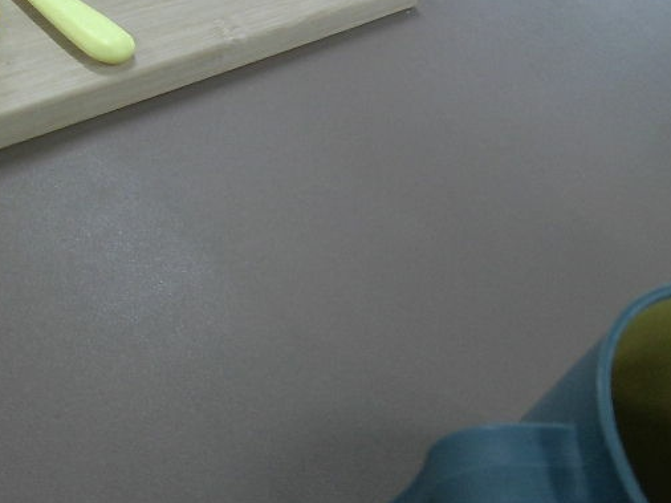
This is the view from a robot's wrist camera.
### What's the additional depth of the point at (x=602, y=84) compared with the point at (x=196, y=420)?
7.2 inches

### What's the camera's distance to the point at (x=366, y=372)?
8.6 inches

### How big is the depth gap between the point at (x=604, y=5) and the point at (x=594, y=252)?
6.6 inches

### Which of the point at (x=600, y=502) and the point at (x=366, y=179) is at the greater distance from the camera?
The point at (x=366, y=179)

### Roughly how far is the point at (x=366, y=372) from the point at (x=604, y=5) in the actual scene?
14.7 inches

